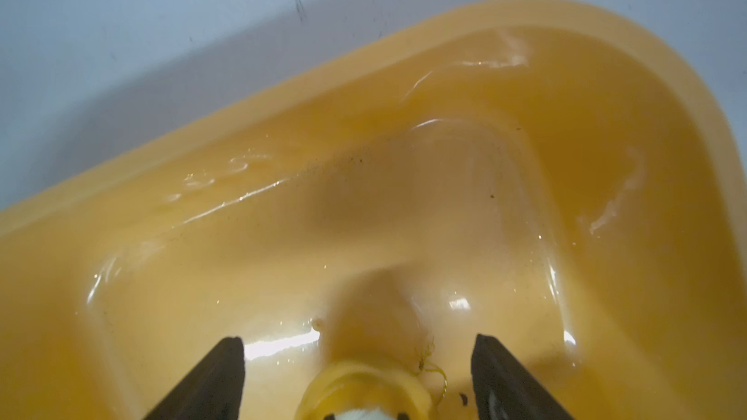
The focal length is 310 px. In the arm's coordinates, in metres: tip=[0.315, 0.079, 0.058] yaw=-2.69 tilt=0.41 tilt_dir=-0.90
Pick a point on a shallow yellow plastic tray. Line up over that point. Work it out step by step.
Shallow yellow plastic tray: pixel (493, 177)
Spot straight below the gripper: (352, 290)
Error right in the picture ≈ 0.058 m
Error up in the picture ≈ 0.049 m
Picture right, in the arm's axes = (cos(yaw), sin(yaw)) = (cos(-2.69), sin(-2.69)) = (-0.900, -0.436)
Picture up, in the arm's axes = (-sin(yaw), cos(yaw)) = (0.436, -0.900)
Move = error right · picture right + error up · picture up = 0.058 · (-0.900, -0.436) + 0.049 · (0.436, -0.900) = (-0.031, -0.069) m
Goal = tip + move = (0.315, 0.079) + (-0.031, -0.069) = (0.284, 0.010) m
Length of the move = √((-0.031)² + (-0.069)²) = 0.076 m
Already lined up (within 0.02 m)? 0.076 ≥ 0.02, so no
